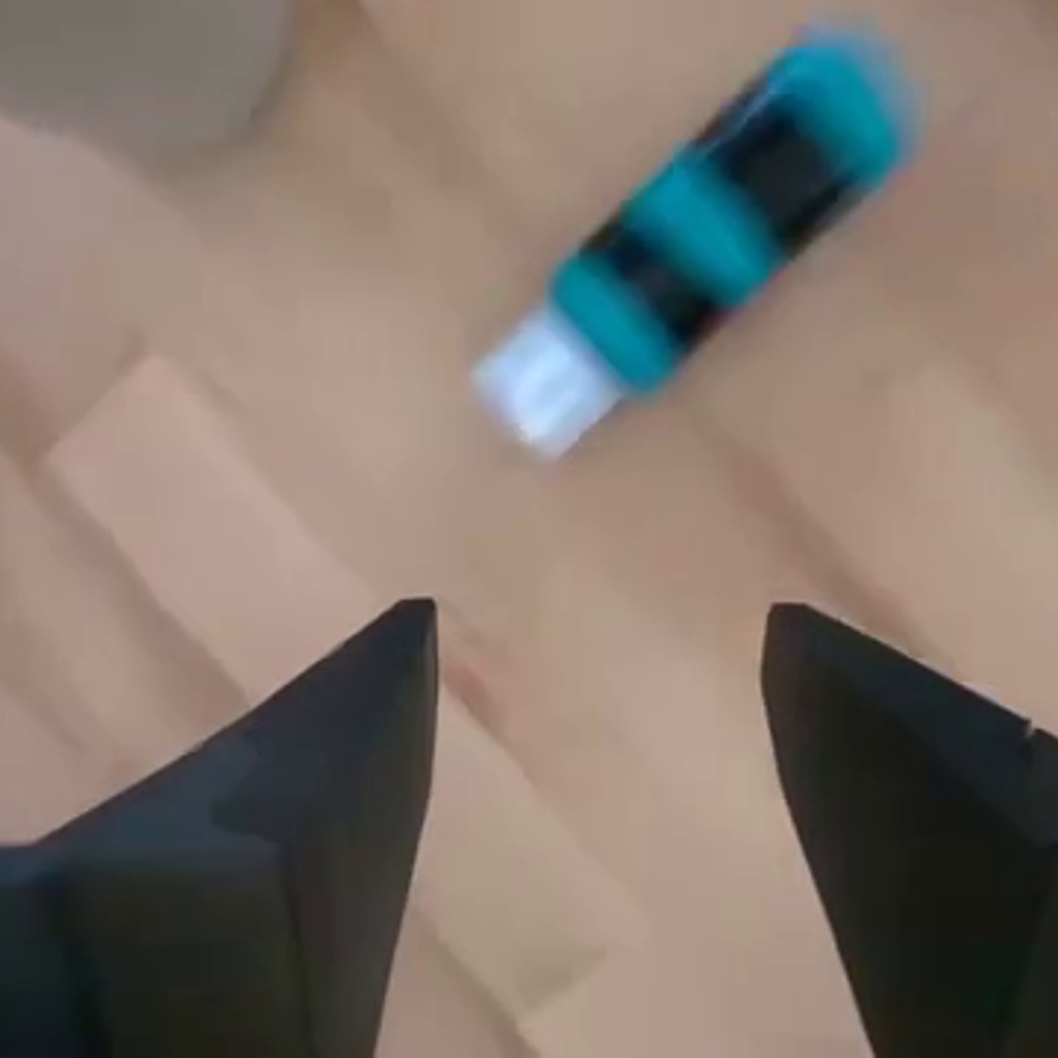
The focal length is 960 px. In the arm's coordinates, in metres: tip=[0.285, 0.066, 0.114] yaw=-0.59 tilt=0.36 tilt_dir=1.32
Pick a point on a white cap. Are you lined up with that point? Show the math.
White cap: pixel (548, 383)
Going straight down, the gripper lands at: (631, 600)
Error right in the image ≈ -0.017 m
Error up in the image ≈ 0.047 m
Image right, in the arm's axes = (cos(yaw), sin(yaw)) = (cos(-0.59), sin(-0.59)) = (0.831, -0.556)
Image up, in the arm's axes = (-sin(yaw), cos(yaw)) = (0.556, 0.831)
Move = error right × image right + error up × image up = -0.017 × (0.831, -0.556) + 0.047 × (0.556, 0.831) = (0.012, 0.049) m
Target = tip + move = (0.285, 0.066) + (0.012, 0.049) = (0.297, 0.115) m
Length of the move = √(0.012² + 0.049²) = 0.050 m
Lined up (within 0.02 m)? 0.050 ≥ 0.02, so no
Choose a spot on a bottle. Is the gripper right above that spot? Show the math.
Bottle: pixel (797, 151)
Going straight down, the gripper lands at: (631, 600)
Error right in the image ≈ 0.032 m
Error up in the image ≈ 0.091 m
Image right, in the arm's axes = (cos(yaw), sin(yaw)) = (cos(-0.59), sin(-0.59)) = (0.831, -0.556)
Image up, in the arm's axes = (-sin(yaw), cos(yaw)) = (0.556, 0.831)
Move = error right × image right + error up × image up = 0.032 × (0.831, -0.556) + 0.091 × (0.556, 0.831) = (0.077, 0.058) m
Target = tip + move = (0.285, 0.066) + (0.077, 0.058) = (0.362, 0.124) m
Length of the move = √(0.077² + 0.058²) = 0.096 m
Lined up (within 0.02 m)? 0.096 ≥ 0.02, so no
